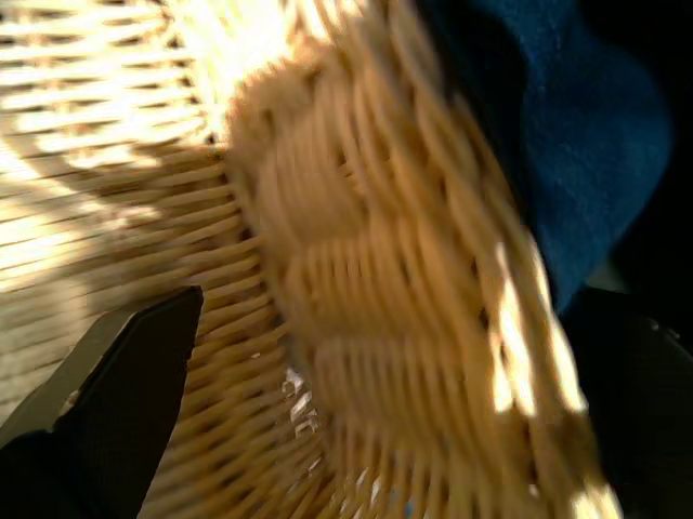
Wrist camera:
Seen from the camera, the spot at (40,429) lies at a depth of 6.0 centimeters.
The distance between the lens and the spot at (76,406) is 6.5 centimeters.
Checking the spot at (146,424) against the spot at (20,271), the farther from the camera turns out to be the spot at (20,271).
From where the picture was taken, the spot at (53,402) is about 6.4 centimeters away.
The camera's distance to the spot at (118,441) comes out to 7.4 centimeters.
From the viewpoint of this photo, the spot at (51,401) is 6.5 centimeters away.
